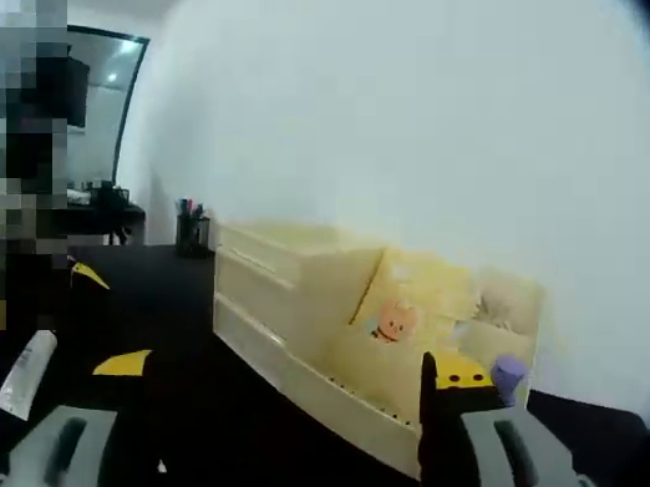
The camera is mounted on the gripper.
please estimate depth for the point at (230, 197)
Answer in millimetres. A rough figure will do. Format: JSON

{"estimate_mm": 620}

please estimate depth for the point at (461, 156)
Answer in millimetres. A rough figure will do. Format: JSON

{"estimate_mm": 305}

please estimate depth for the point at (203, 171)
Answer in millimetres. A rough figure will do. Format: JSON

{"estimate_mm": 704}

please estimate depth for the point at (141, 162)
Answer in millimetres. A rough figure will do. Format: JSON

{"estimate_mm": 1162}

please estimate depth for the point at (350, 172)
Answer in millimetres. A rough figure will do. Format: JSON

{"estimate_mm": 412}

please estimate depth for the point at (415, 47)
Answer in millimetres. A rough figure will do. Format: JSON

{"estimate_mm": 316}

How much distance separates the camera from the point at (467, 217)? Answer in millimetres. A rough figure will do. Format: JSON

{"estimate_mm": 308}

